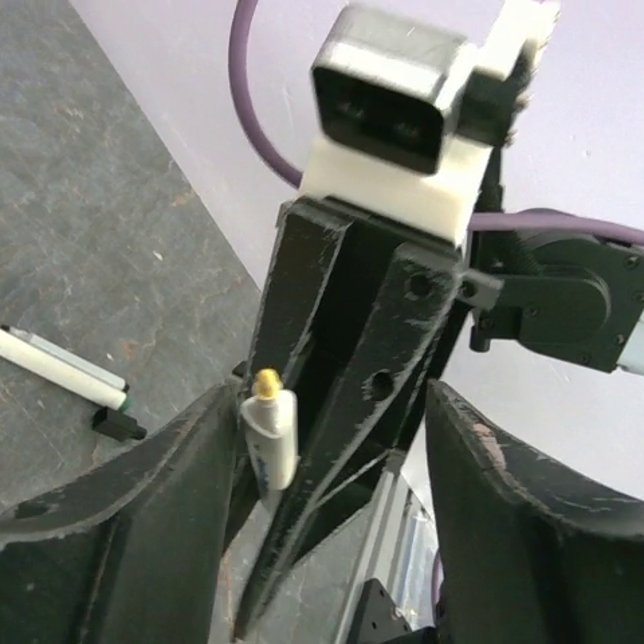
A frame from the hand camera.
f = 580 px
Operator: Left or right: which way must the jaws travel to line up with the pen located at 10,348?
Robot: left
